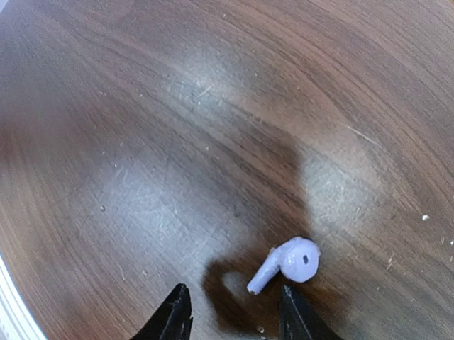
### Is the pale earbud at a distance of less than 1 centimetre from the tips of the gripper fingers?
no

